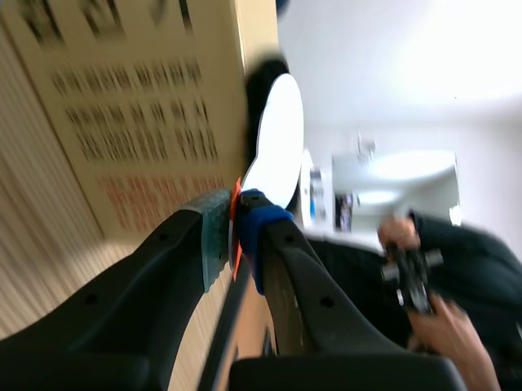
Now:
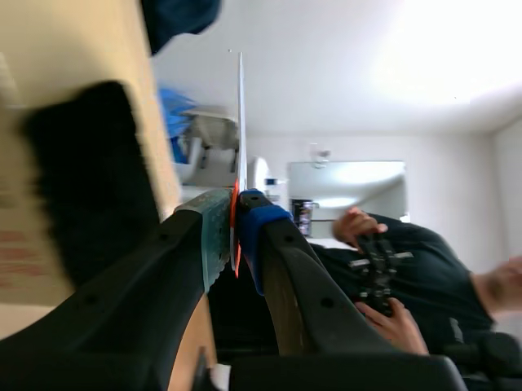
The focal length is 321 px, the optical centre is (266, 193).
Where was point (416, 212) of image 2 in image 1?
[467, 208]
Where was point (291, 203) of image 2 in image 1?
[334, 197]
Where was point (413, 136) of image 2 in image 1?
[465, 127]
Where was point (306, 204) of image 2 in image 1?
[347, 199]
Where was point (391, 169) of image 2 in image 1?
[440, 162]
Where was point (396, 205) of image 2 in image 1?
[446, 201]
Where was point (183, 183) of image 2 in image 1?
hidden
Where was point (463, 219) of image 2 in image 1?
[521, 215]
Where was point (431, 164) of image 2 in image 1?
[486, 157]
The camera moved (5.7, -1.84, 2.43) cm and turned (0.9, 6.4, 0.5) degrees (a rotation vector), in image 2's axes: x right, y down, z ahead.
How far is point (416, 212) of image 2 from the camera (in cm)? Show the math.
Same point in image 1: (467, 208)
Lens distortion: small
With the camera's turn undone = (467, 208) rotated by (-0.9, -6.4, -0.5) degrees = (420, 211)
Disparity in x = 420 - 416 = 4 px, too small to triangulate
Depth ≈ 225.9 cm
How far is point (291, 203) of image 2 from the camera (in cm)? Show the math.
Same point in image 1: (334, 197)
Lens distortion: small
With the camera's turn undone = (334, 197) rotated by (-0.9, -6.4, -0.5) degrees = (297, 202)
Disparity in x = 297 - 291 = 6 px, too small to triangulate
Depth ≈ 249.7 cm
